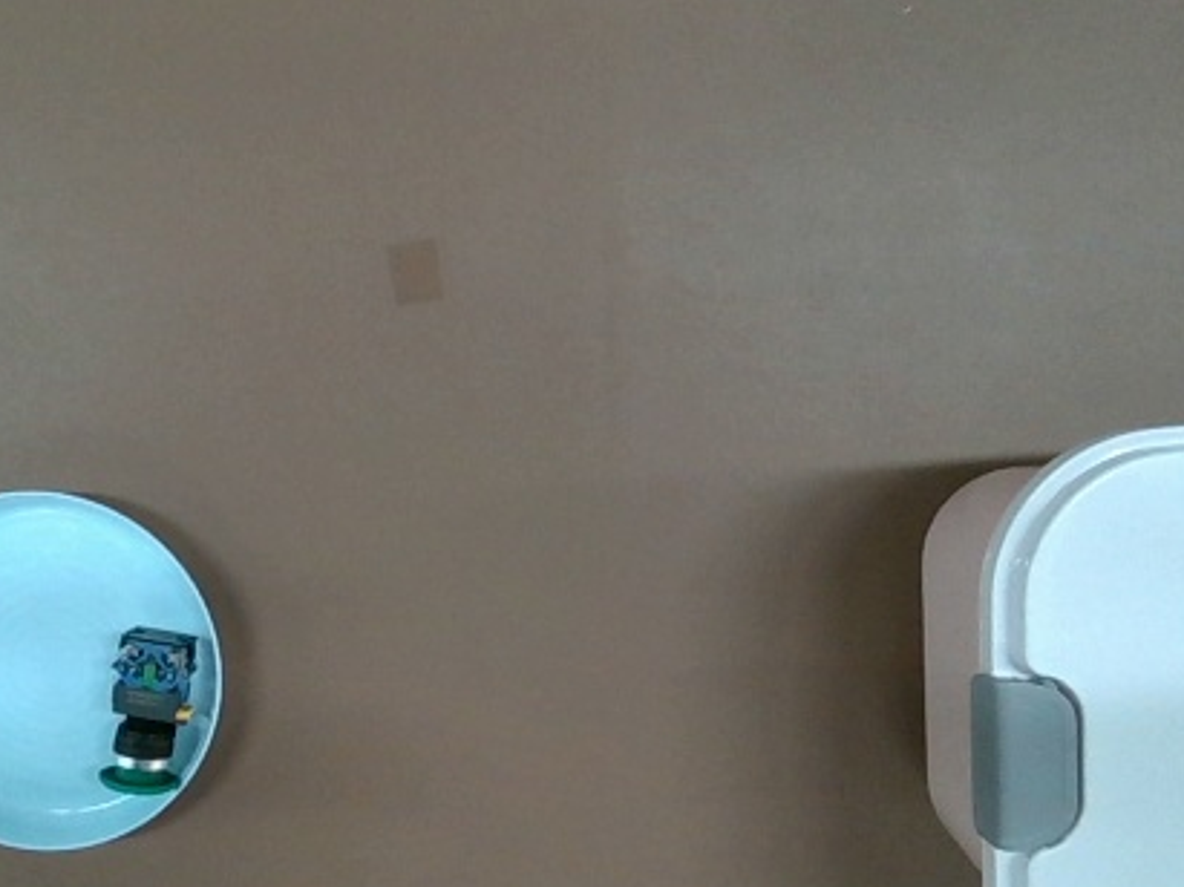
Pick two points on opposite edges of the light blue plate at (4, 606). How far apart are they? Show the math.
Actual size ≈ 18.1 cm
Opposite edges: (40, 493), (40, 848)
Size in the image = 848 − 493 = 355 px
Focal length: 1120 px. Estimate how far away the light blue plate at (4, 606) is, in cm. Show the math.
Distance from the camera = focal length × actual size / size in the image = 1120 × 18.1 / 355 = 57.1 cm
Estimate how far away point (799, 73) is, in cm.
53.1
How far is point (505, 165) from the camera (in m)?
0.541
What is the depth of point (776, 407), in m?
0.546
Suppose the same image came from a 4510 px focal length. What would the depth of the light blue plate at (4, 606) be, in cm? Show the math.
Distance from the camera = focal length × actual size / size in the image = 4510 × 18.1 / 355 = 229.9 cm
